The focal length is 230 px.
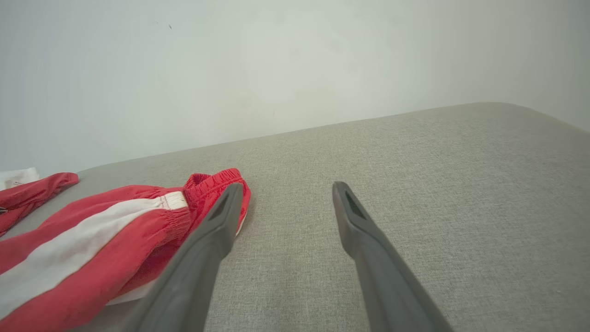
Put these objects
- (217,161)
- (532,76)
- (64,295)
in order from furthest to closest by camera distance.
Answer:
(532,76)
(217,161)
(64,295)

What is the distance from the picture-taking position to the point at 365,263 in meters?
0.074

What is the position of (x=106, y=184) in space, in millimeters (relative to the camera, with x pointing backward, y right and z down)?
(-400, -348, 3)

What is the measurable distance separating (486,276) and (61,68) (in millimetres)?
955

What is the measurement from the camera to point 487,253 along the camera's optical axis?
0.165 meters

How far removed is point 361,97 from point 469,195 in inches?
16.19

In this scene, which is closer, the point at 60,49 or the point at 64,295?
the point at 64,295

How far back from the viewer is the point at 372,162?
28.3 cm

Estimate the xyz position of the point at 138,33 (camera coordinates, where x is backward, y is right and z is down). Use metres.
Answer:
(-0.516, -0.378, -0.355)

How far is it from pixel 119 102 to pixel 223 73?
1.055 feet

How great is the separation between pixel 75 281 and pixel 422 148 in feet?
1.202

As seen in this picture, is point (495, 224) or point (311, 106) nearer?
point (495, 224)

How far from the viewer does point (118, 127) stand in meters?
0.650

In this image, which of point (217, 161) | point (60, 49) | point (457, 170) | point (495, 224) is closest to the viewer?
point (495, 224)

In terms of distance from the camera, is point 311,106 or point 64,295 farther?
point 311,106

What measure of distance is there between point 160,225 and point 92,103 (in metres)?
0.689

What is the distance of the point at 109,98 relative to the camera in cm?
60.5

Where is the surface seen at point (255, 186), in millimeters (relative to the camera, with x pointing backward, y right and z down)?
(-288, -53, 5)

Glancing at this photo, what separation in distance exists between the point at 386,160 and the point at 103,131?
805mm

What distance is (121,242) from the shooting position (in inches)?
6.69

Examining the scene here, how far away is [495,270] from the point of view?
0.507 feet

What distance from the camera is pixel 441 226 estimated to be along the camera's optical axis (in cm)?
19.0

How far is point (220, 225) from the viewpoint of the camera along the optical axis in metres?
0.084
